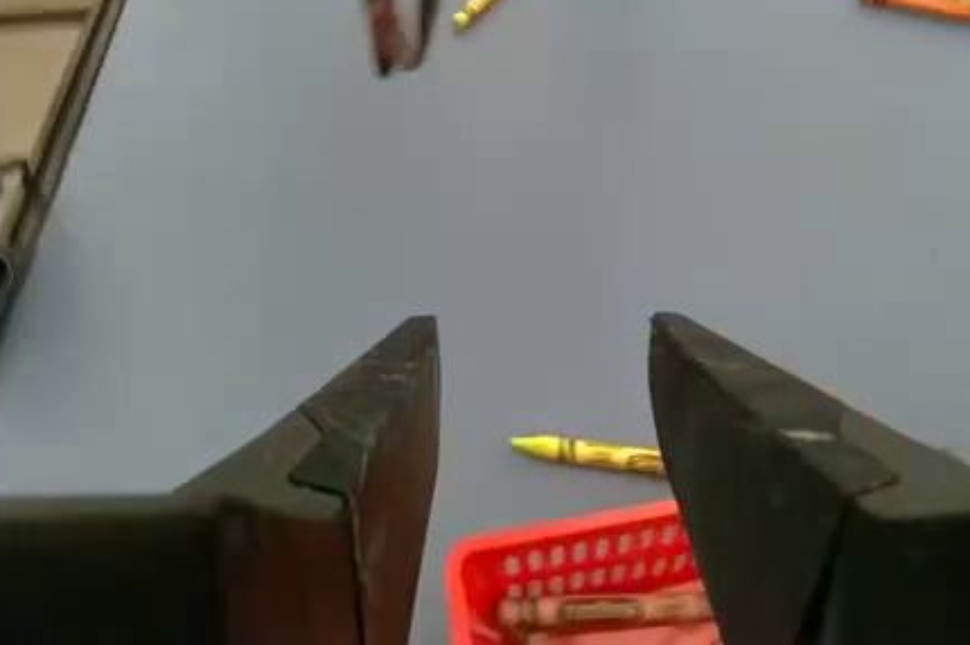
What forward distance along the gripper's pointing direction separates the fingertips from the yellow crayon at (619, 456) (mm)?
around 134 mm
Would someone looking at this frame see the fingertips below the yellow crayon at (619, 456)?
nope
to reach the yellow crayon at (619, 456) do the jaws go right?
yep
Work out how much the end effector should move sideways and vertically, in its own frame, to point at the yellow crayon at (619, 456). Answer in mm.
44 mm to the right / 117 mm down
